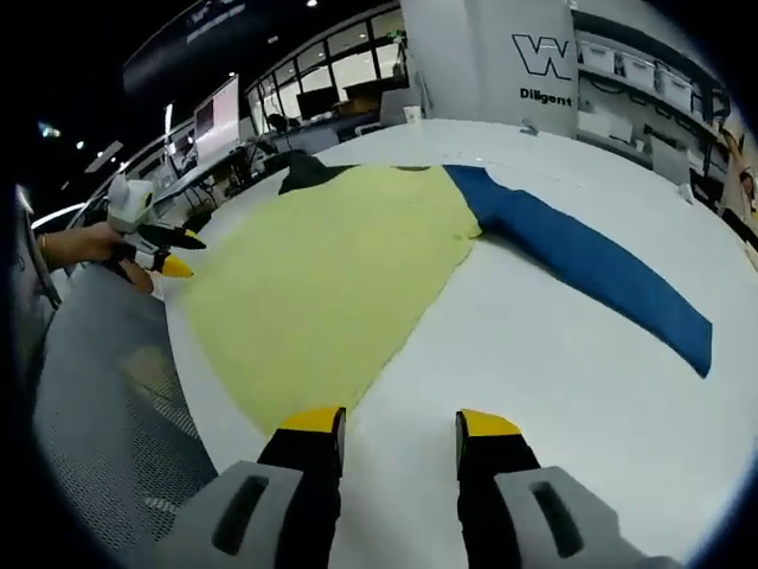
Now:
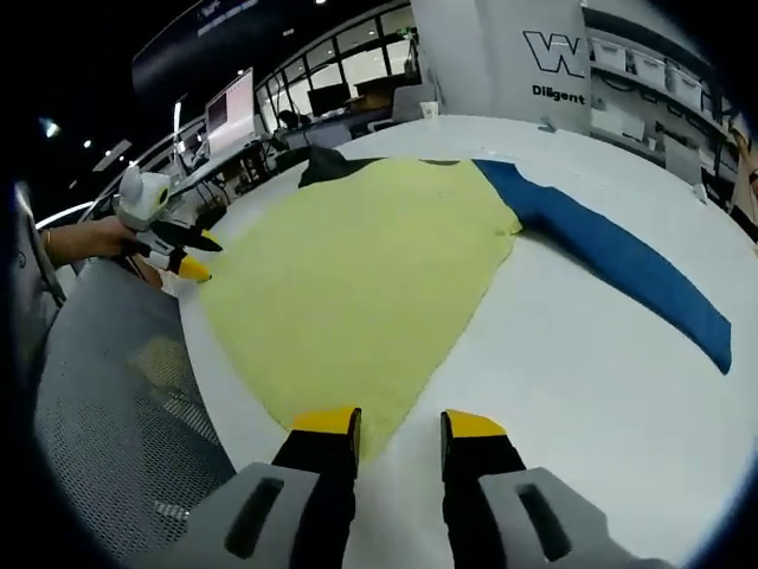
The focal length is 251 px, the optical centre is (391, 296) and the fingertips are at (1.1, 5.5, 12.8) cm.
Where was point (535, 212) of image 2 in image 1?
[494, 216]
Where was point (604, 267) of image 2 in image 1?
[564, 268]
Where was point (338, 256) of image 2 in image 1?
[308, 262]
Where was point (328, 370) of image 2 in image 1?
[297, 371]
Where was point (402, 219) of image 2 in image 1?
[369, 226]
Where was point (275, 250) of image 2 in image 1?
[254, 256]
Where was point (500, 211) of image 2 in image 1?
[462, 216]
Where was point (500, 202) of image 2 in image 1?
[465, 206]
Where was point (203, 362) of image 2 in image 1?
[186, 362]
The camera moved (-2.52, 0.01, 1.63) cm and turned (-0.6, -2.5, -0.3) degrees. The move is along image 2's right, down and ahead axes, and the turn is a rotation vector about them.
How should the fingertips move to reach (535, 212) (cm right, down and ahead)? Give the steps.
Same point in image 1: (494, 216)
Lens distortion: too large to triangulate
Depth by eye: about 20.6 cm
Right of the camera: about 14.1 cm
Down from the camera: about -8.1 cm
Offset = (right, down, depth) - fingertips = (14.1, -8.1, 20.6) - (1.1, 5.5, 12.8) = (13.0, -13.6, 7.8) cm
If I closed now, would that point be between the fingertips? no
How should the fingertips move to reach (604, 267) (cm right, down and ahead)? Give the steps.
Same point in image 1: (564, 268)
Lens distortion: too large to triangulate
Depth by eye: about 16.5 cm
Right of the camera: about 19.3 cm
Down from the camera: about -2.6 cm
Offset = (right, down, depth) - fingertips = (19.3, -2.6, 16.5) - (1.1, 5.5, 12.8) = (18.2, -8.1, 3.7) cm
If I closed now, would that point be between the fingertips? no
